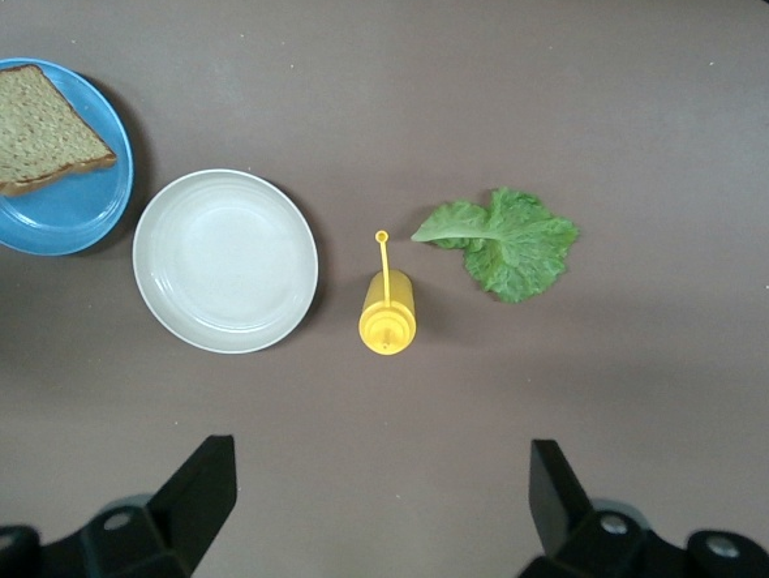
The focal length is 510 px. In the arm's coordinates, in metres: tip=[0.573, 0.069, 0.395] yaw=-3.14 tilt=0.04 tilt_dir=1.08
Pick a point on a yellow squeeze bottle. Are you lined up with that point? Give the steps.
Yellow squeeze bottle: pixel (386, 312)
Going straight down, the gripper lands at: (414, 266)
Gap right in the picture ~ -0.020 m
Gap up in the picture ~ -0.016 m
Picture right, in the arm's axes = (cos(yaw), sin(yaw)) = (cos(-3.14), sin(-3.14)) = (-1.000, -0.002)
Picture up, in the arm's axes = (-sin(yaw), cos(yaw)) = (0.002, -1.000)
Move = gap right * picture right + gap up * picture up = -0.020 * (-1.000, -0.002) + (-0.016) * (0.002, -1.000) = (0.020, 0.016) m
New position = tip + move = (0.573, 0.069) + (0.020, 0.016) = (0.593, 0.085) m
Distance to move = sqrt(0.020**2 + 0.016**2) = 0.026 m
Lined up (within 0.02 m)? 0.026 >= 0.02, so no
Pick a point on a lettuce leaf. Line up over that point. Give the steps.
Lettuce leaf: pixel (507, 242)
Going straight down, the gripper lands at: (414, 266)
Gap right in the picture ~ 0.099 m
Gap up in the picture ~ 0.028 m
Picture right, in the arm's axes = (cos(yaw), sin(yaw)) = (cos(-3.14), sin(-3.14)) = (-1.000, -0.002)
Picture up, in the arm's axes = (-sin(yaw), cos(yaw)) = (0.002, -1.000)
Move = gap right * picture right + gap up * picture up = 0.099 * (-1.000, -0.002) + 0.028 * (0.002, -1.000) = (-0.099, -0.028) m
New position = tip + move = (0.573, 0.069) + (-0.099, -0.028) = (0.474, 0.041) m
Distance to move = sqrt((-0.099)**2 + (-0.028)**2) = 0.103 m
Lined up before the move (within 0.02 m)? 0.103 >= 0.02, so no
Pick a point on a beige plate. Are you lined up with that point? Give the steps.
Beige plate: pixel (224, 260)
Going straight down, the gripper lands at: (414, 266)
Gap right in the picture ~ -0.207 m
Gap up in the picture ~ 0.009 m
Picture right, in the arm's axes = (cos(yaw), sin(yaw)) = (cos(-3.14), sin(-3.14)) = (-1.000, -0.002)
Picture up, in the arm's axes = (-sin(yaw), cos(yaw)) = (0.002, -1.000)
Move = gap right * picture right + gap up * picture up = -0.207 * (-1.000, -0.002) + 0.009 * (0.002, -1.000) = (0.207, -0.009) m
New position = tip + move = (0.573, 0.069) + (0.207, -0.009) = (0.780, 0.060) m
Distance to move = sqrt(0.207**2 + (-0.009)**2) = 0.207 m
Lined up (within 0.02 m)? 0.207 >= 0.02, so no
